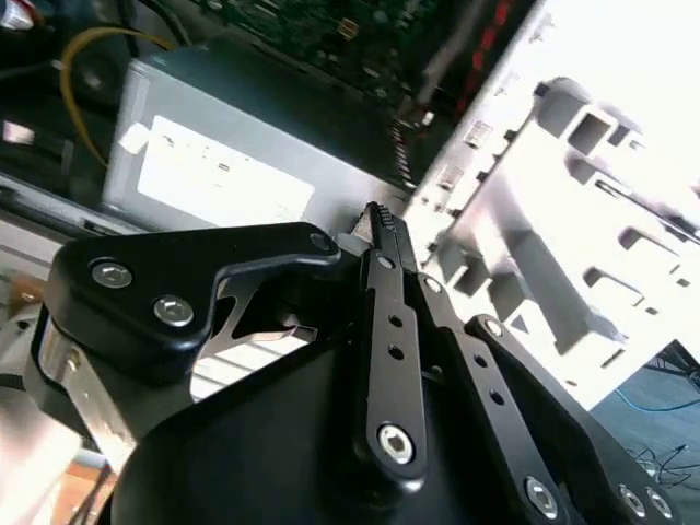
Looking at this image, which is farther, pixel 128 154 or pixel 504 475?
pixel 128 154

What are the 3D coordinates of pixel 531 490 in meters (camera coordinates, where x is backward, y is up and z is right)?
(-0.066, -0.036, 0.028)

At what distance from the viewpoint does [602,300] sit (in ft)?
1.39

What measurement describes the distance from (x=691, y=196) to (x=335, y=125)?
32.2 centimetres

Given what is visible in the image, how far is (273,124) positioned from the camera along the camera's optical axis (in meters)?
0.20

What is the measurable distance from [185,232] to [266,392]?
0.142 feet

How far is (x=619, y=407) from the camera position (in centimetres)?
175.3

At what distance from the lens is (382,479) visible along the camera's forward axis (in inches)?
2.37

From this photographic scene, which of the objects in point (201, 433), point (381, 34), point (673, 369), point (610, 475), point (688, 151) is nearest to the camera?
point (201, 433)

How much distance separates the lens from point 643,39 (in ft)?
1.02

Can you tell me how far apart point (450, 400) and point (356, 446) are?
0.03 metres

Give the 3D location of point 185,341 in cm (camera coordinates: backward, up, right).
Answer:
(-7.2, -1.4, -2.7)

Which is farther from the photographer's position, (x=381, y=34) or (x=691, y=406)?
(x=691, y=406)

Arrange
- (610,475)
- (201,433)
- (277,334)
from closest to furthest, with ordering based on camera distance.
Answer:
(201,433), (610,475), (277,334)

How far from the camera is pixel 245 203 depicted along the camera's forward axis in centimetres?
22.1

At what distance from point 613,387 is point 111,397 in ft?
1.84

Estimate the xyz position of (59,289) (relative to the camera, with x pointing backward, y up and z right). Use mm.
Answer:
(-73, -5, -49)

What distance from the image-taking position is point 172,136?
20.5cm

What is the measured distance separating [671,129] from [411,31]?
8.79 inches

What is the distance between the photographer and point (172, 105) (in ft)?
0.65

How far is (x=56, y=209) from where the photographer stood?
0.22 m

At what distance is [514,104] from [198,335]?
0.520 feet
